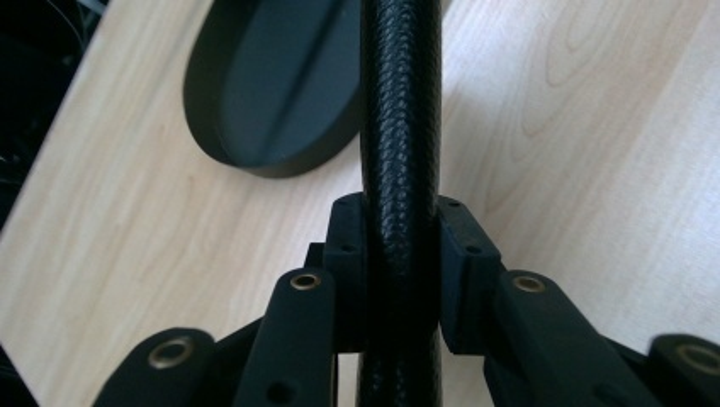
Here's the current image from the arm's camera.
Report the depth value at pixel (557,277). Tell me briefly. Pixel (557,277) is at a depth of 18.2 cm.
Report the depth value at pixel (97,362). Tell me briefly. Pixel (97,362) is at a depth of 31.0 cm.
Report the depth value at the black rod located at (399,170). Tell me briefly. The black rod located at (399,170) is at a depth of 9.1 cm.
